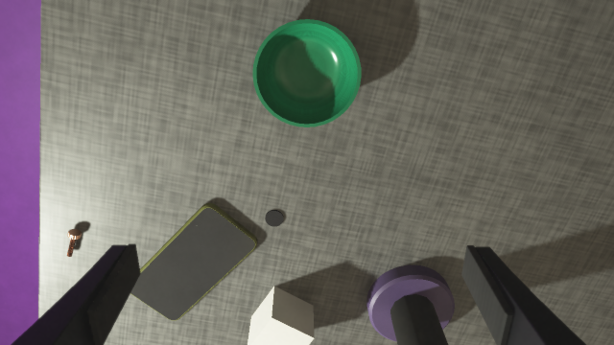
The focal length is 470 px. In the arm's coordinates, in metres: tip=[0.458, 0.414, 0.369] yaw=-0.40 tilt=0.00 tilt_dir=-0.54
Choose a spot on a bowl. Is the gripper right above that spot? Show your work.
Bowl: at (306, 73)
Spot straight below the gripper: (302, 70)
Gap right in the picture ~ 0.004 m
Gap up in the picture ~ -0.003 m
Picture right, in the arm's axes = (cos(yaw), sin(yaw)) = (cos(-0.40), sin(-0.40)) = (0.921, -0.389)
Picture up, in the arm's axes = (-sin(yaw), cos(yaw)) = (0.389, 0.921)
Move = gap right * picture right + gap up * picture up = 0.004 * (0.921, -0.389) + (-0.003) * (0.389, 0.921) = (0.003, -0.004) m
Target = tip + move = (0.458, 0.414) + (0.003, -0.004) = (0.461, 0.410) m
Length of the move = sqrt(0.003**2 + (-0.004)**2) = 0.005 m
Lined up (within 0.02 m)? 0.005 < 0.02, so yes
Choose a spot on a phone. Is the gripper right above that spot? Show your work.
Phone: at (193, 262)
Spot straight below the gripper: (302, 70)
Gap right in the picture ~ -0.108 m
Gap up in the picture ~ -0.194 m
Picture right, in the arm's axes = (cos(yaw), sin(yaw)) = (cos(-0.40), sin(-0.40)) = (0.921, -0.389)
Picture up, in the arm's axes = (-sin(yaw), cos(yaw)) = (0.389, 0.921)
Move = gap right * picture right + gap up * picture up = -0.108 * (0.921, -0.389) + (-0.194) * (0.389, 0.921) = (-0.175, -0.137) m
Target = tip + move = (0.458, 0.414) + (-0.175, -0.137) = (0.283, 0.277) m
Length of the move = sqrt((-0.175)**2 + (-0.137)**2) = 0.222 m
Lined up (within 0.02 m)? 0.222 >= 0.02, so no
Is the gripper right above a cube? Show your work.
Cube: at (282, 320)
Spot straight below the gripper: (302, 70)
Gap right in the picture ~ -0.016 m
Gap up in the picture ~ -0.236 m
Picture right, in the arm's axes = (cos(yaw), sin(yaw)) = (cos(-0.40), sin(-0.40)) = (0.921, -0.389)
Picture up, in the arm's axes = (-sin(yaw), cos(yaw)) = (0.389, 0.921)
Move = gap right * picture right + gap up * picture up = -0.016 * (0.921, -0.389) + (-0.236) * (0.389, 0.921) = (-0.107, -0.211) m
Target = tip + move = (0.458, 0.414) + (-0.107, -0.211) = (0.351, 0.203) m
Length of the move = sqrt((-0.107)**2 + (-0.211)**2) = 0.237 m
Lined up (within 0.02 m)? 0.237 >= 0.02, so no
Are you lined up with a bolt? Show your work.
Bolt: at (73, 237)
Spot straight below the gripper: (302, 70)
Gap right in the picture ~ -0.222 m
Gap up in the picture ~ -0.164 m
Picture right, in the arm's axes = (cos(yaw), sin(yaw)) = (cos(-0.40), sin(-0.40)) = (0.921, -0.389)
Picture up, in the arm's axes = (-sin(yaw), cos(yaw)) = (0.389, 0.921)
Move = gap right * picture right + gap up * picture up = -0.222 * (0.921, -0.389) + (-0.164) * (0.389, 0.921) = (-0.268, -0.065) m
Target = tip + move = (0.458, 0.414) + (-0.268, -0.065) = (0.190, 0.349) m
Length of the move = sqrt((-0.268)**2 + (-0.065)**2) = 0.276 m
Lined up (within 0.02 m)? 0.276 >= 0.02, so no
